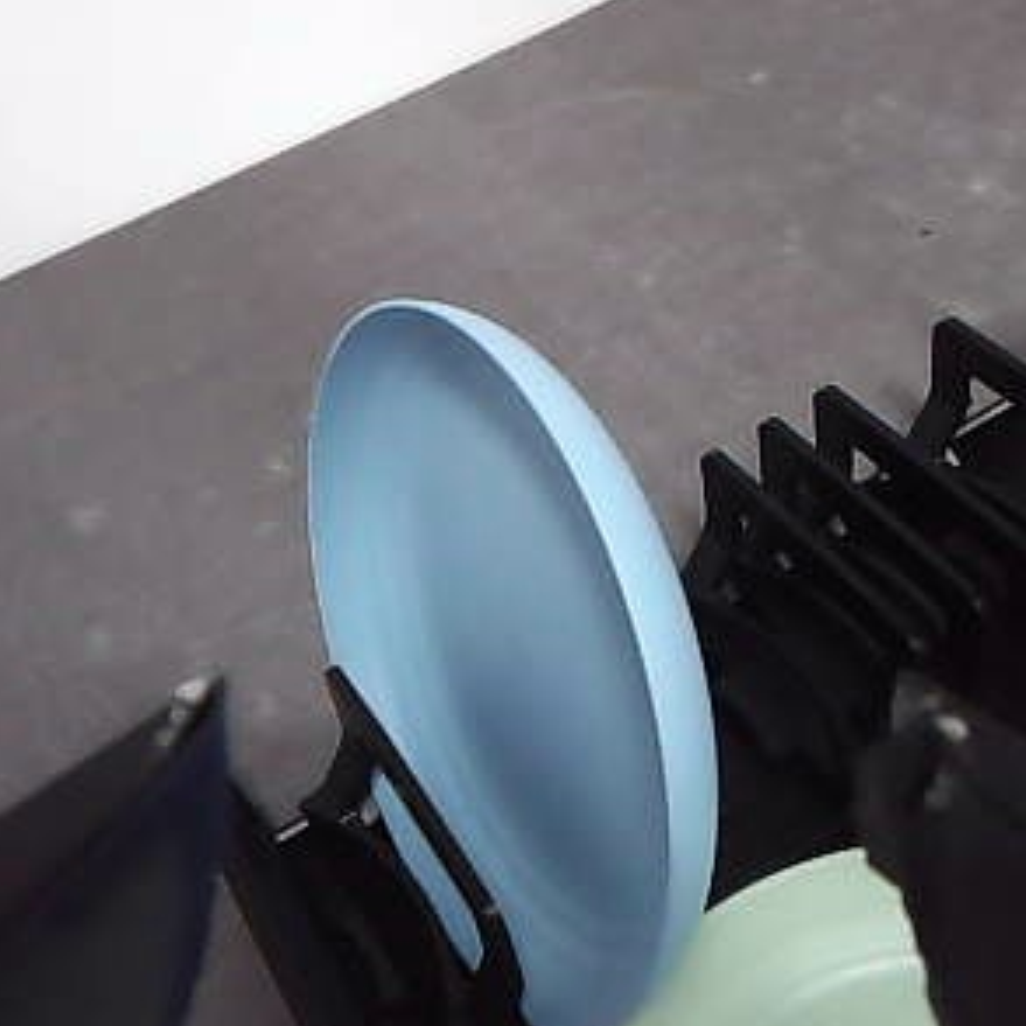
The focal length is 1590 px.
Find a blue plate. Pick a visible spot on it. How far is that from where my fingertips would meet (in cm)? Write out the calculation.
Where the fingertips would meet: pixel (557, 732), depth ≈ 13.3 cm
Blue plate: pixel (498, 586), depth ≈ 45.9 cm
Forward = object depth − fingertip depth = 45.9 − 13.3 = 32.6 cm
Right of the fingertips ≈ -1.7 cm
Down from the fingertips ≈ 2.4 cm
Distance = √(forward² + right² + down²) = √(32.6² + (-1.7)² + 2.4²) = 32.7 cm
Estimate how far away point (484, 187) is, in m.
0.795
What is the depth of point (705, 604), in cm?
53.6
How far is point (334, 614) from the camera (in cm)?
51.0
